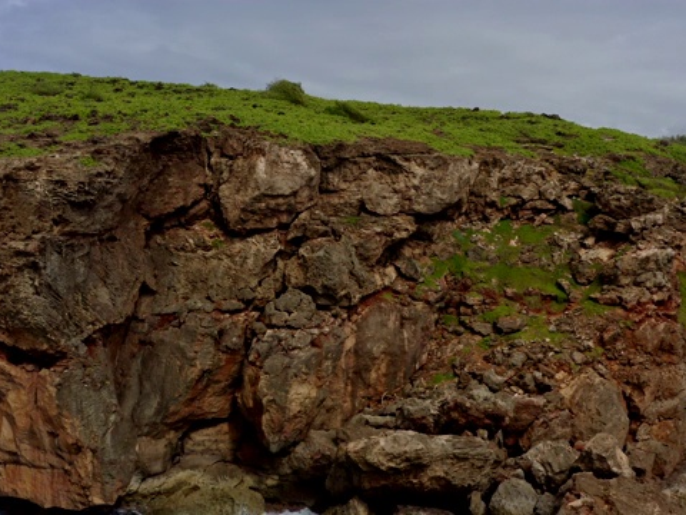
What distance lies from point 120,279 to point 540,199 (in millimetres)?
16111

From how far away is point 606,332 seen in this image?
68.4ft

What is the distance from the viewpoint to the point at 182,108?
2316 cm

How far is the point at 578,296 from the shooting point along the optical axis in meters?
22.2

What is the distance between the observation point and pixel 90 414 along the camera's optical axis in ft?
55.0

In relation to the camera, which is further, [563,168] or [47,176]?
[563,168]

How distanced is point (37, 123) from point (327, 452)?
1461 centimetres

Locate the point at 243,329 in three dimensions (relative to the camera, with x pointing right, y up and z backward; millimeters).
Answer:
(-3143, -2282, -19843)

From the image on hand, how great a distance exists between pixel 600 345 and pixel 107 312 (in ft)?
50.9

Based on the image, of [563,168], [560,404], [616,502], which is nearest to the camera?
[616,502]

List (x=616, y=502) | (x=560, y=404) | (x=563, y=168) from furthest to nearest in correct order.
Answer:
(x=563, y=168), (x=560, y=404), (x=616, y=502)

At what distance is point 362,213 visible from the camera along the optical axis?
71.9 ft

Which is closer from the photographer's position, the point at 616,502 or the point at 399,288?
the point at 616,502

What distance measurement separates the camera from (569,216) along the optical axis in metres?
24.6

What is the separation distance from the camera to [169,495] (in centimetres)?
1904

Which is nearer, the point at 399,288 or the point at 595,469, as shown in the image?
the point at 595,469

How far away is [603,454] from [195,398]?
471 inches

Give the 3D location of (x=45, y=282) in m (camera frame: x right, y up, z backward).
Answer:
(-7.69, -0.64, -16.10)

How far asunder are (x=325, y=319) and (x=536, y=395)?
699 cm

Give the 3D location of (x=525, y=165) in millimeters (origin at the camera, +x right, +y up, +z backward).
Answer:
(7357, 3725, -25527)

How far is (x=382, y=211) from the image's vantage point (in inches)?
862

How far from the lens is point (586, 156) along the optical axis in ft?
88.1

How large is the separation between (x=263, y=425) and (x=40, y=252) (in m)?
7.92
